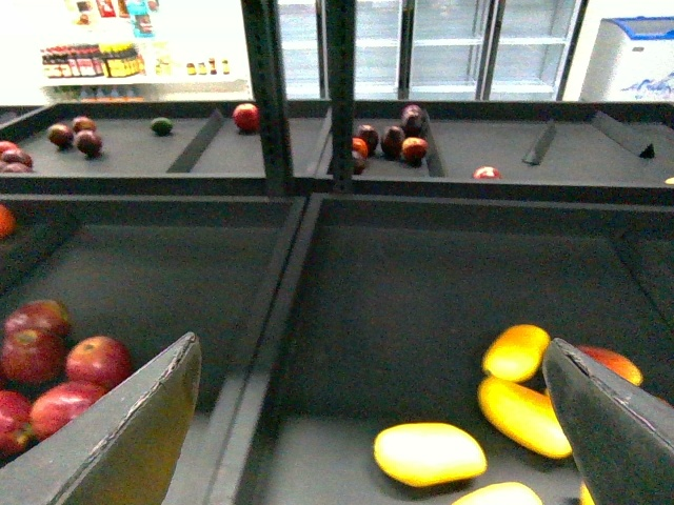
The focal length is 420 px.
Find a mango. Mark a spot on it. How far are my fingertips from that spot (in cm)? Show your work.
Where the fingertips would meet: pixel (370, 351), depth ≈ 10.0 cm
Mango: pixel (422, 455), depth ≈ 44.1 cm
Forward = object depth − fingertip depth = 44.1 − 10.0 = 34.1 cm
Right of the fingertips ≈ 8.2 cm
Down from the fingertips ≈ 18.6 cm
Straight-line distance = √(forward² + right² + down²) = √(34.1² + 8.2² + 18.6²) = 39.7 cm
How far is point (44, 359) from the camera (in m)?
0.58
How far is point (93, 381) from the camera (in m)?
0.53
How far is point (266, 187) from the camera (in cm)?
90.1
